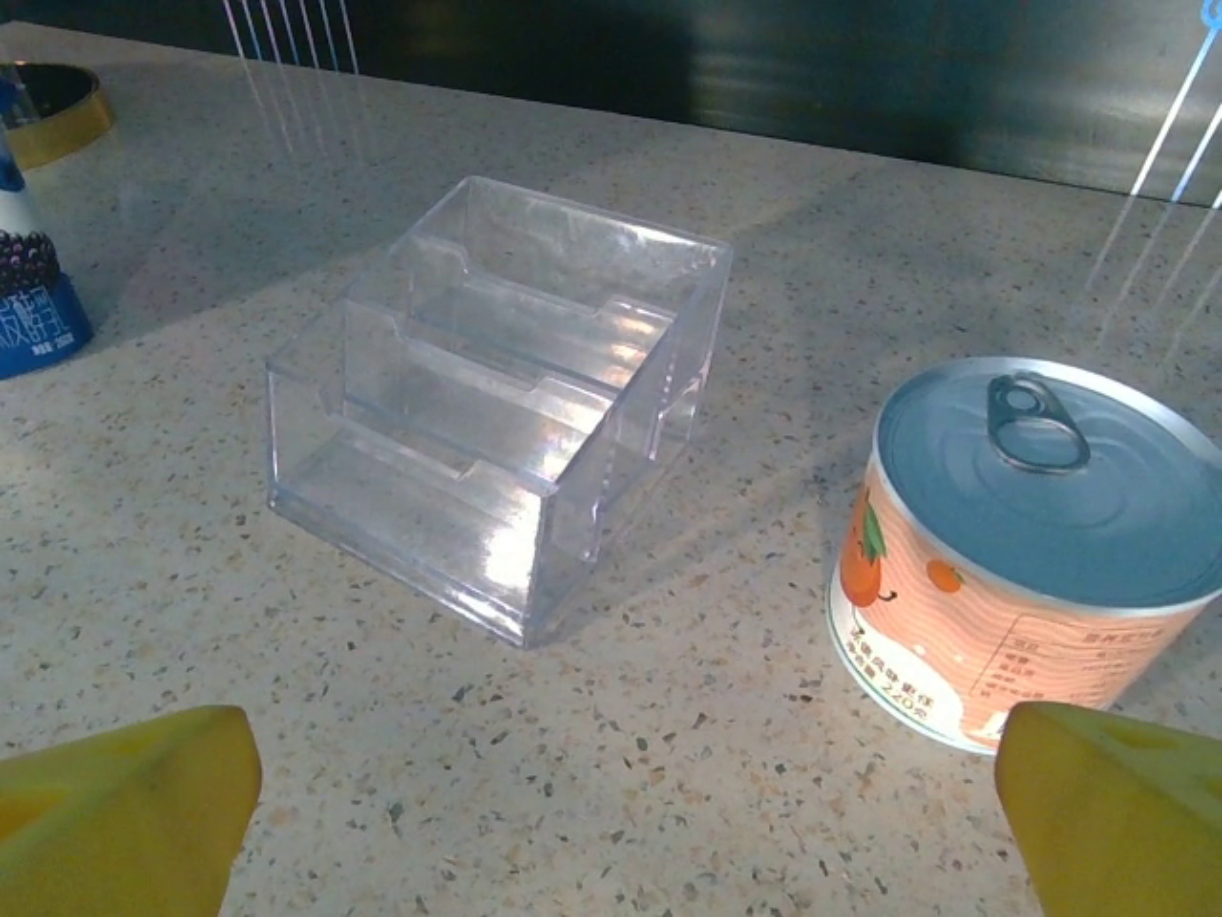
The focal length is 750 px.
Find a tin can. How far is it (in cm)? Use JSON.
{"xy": [1033, 553], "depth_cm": 14.5}
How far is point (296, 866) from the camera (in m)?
0.16
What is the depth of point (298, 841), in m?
0.17
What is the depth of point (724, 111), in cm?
44.9
